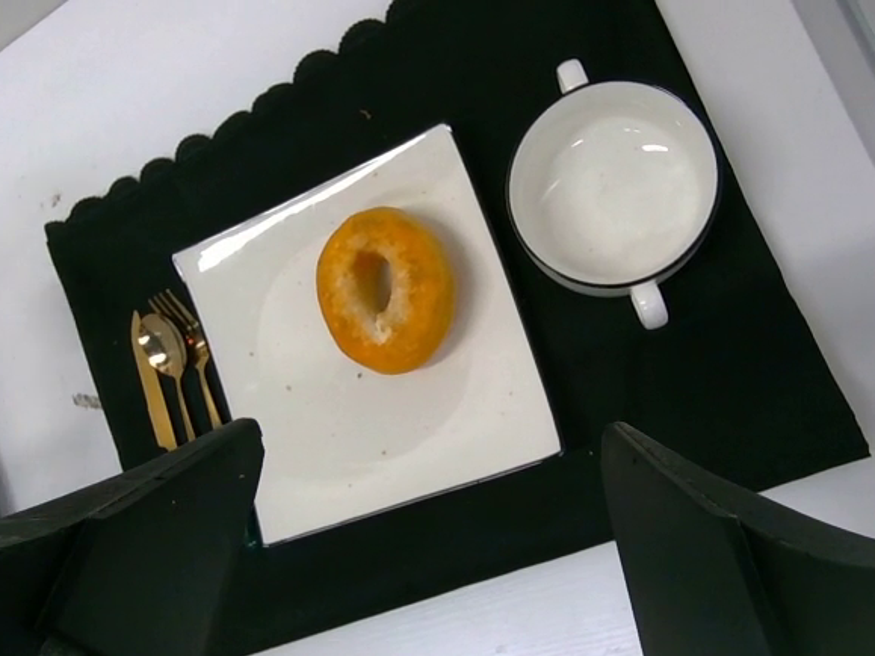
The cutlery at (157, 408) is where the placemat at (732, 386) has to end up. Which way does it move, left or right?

left

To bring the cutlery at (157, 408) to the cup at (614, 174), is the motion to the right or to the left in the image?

right

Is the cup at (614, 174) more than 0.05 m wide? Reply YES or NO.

YES

